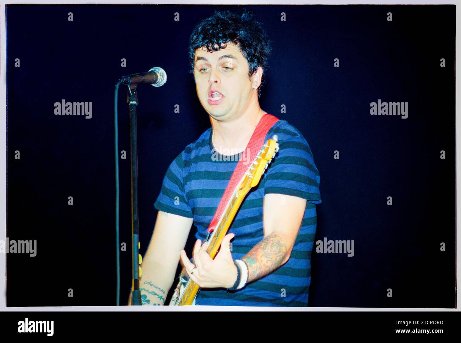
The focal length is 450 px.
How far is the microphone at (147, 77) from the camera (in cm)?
216.8
